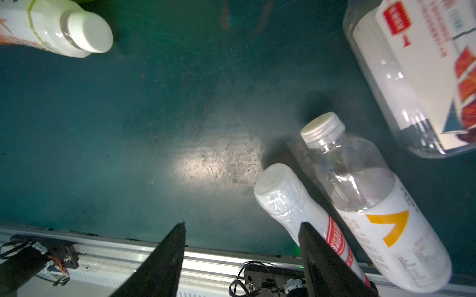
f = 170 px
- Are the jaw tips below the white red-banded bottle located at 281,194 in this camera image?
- Yes.
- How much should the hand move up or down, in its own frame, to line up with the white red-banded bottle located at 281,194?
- The up/down move of the end effector in its own frame that lines it up with the white red-banded bottle located at 281,194 is 41 millimetres down.
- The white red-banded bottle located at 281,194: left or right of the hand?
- Relative to the end effector, the white red-banded bottle located at 281,194 falls on the right.
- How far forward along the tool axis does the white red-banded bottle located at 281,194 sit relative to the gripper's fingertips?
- Measured along the approach axis, the fingertips are short of the white red-banded bottle located at 281,194 by 68 millimetres.
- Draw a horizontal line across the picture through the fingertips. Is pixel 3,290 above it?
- No.
